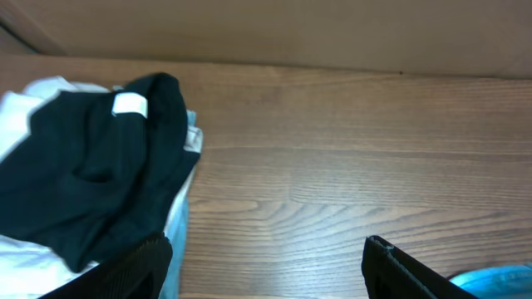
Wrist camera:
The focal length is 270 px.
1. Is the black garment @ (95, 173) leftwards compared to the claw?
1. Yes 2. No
1
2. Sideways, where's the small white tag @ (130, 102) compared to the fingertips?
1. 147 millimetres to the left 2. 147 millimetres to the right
1
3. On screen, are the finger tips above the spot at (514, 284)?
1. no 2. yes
2
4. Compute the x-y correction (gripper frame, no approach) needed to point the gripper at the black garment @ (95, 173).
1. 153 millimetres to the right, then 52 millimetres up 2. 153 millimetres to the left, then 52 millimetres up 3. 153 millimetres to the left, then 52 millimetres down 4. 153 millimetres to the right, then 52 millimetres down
3
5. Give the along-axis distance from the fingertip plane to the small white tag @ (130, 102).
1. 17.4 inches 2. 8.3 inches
2
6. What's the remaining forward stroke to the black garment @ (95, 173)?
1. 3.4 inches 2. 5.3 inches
2
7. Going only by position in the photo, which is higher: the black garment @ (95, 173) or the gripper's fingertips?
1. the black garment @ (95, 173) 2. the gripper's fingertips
1
